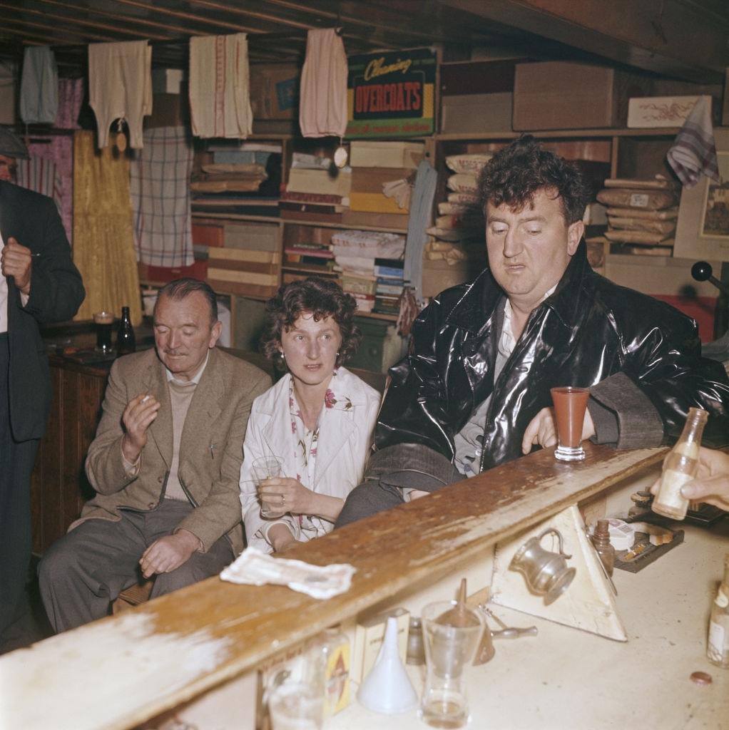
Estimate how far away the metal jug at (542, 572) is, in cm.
178.5
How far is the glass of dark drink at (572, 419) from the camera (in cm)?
192.3
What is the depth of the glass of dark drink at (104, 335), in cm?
463.3
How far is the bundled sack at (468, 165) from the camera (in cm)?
525.4
